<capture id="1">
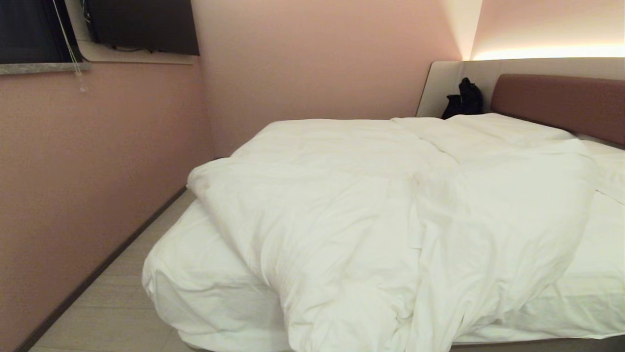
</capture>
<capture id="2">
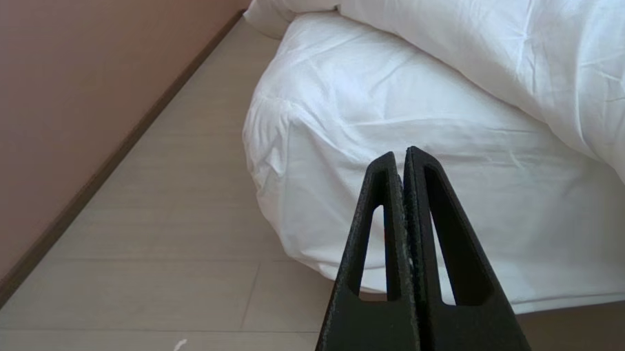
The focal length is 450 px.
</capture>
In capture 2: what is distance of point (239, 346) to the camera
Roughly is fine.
I'd say 91 centimeters.
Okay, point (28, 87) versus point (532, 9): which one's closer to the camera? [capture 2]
Point (532, 9) is closer to the camera.
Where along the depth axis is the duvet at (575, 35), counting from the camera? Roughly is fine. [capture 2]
The depth is 40 centimeters.
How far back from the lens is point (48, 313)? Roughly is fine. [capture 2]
Depth: 105 centimeters.
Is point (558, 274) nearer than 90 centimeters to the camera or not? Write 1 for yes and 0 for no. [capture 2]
1
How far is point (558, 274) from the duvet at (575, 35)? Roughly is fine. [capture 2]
Just about 31 centimeters.
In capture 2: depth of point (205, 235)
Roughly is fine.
119 centimeters from the camera.
